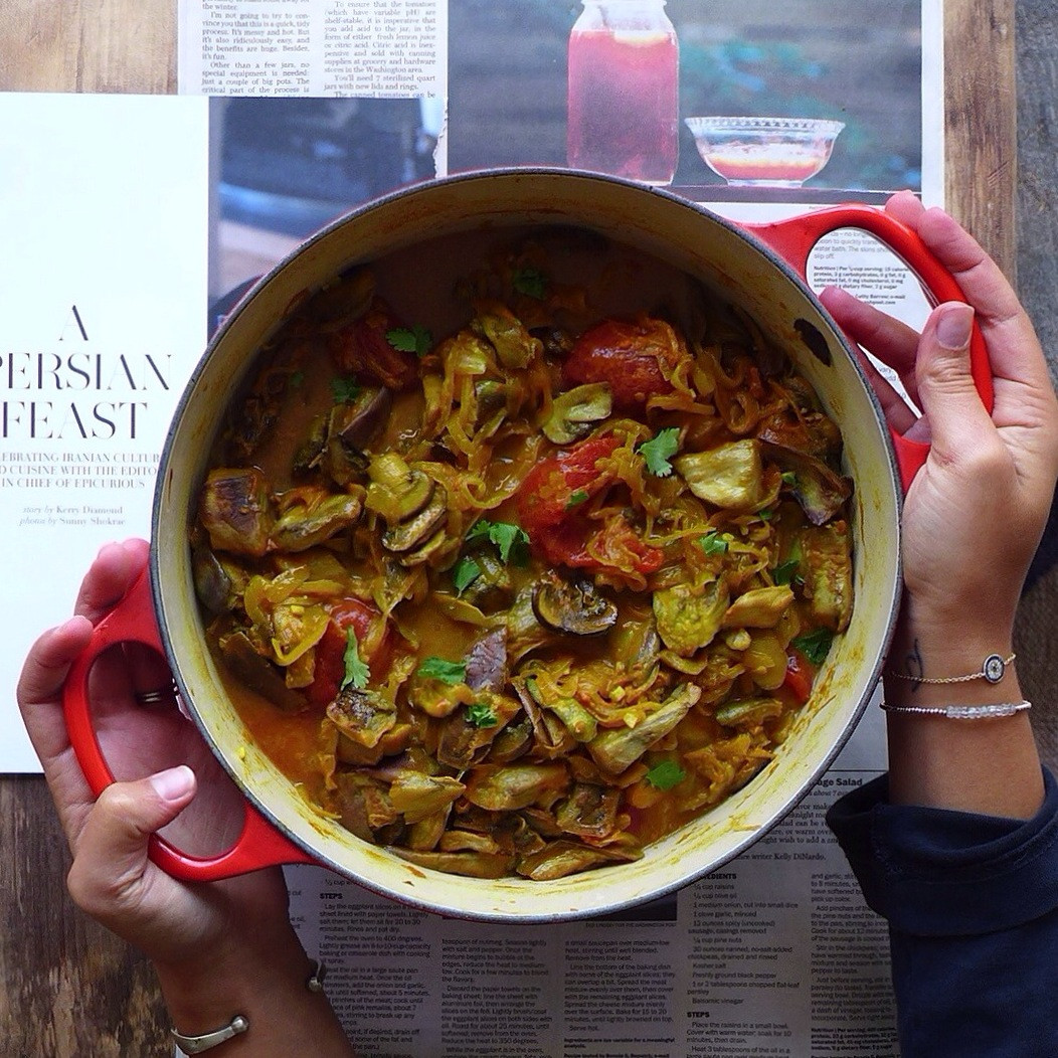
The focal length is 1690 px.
What's the camera depth reading for the beaded bracelet? Use millimetres. Reply in plain English.
=> The beaded bracelet is at a depth of 599 mm.
How far is the surface at (626, 606) from me, looking through this camera? Use millimetres. Reply in plain English.
=> In this image, the depth of the surface at (626, 606) is roughly 628 mm.
How far does the camera sit from the cast iron pot? Use millimetres. Reply in plain English.
=> Seen from the camera, the cast iron pot lies at a depth of 617 mm.
Checking: how far is the eggplant piece seen at (571, 859) from my camera right now? Use millimetres. Reply in plain English.
=> The eggplant piece seen at (571, 859) sits 620 mm from the camera.
What's the z-distance of the tomato chunk seen at (626, 360) from the camera? Use millimetres. Reply in plain English.
=> Seen from the camera, the tomato chunk seen at (626, 360) lies at a depth of 616 mm.
Range to the surface at (673, 595)? Use millimetres. Reply in plain English.
=> From the viewpoint of this photo, the surface at (673, 595) is 617 mm away.
What's the length of the vector from the beaded bracelet seen at (962, 710) to the tomato chunk seen at (626, 360)? Use millimetres. Reply in plain English.
=> Going straight from the beaded bracelet seen at (962, 710) to the tomato chunk seen at (626, 360) covers 173 mm.
What's the camera depth reading for the surface at (90, 293)? Use millimetres. Reply in plain English.
=> Measured from the camera, the surface at (90, 293) is 663 mm away.
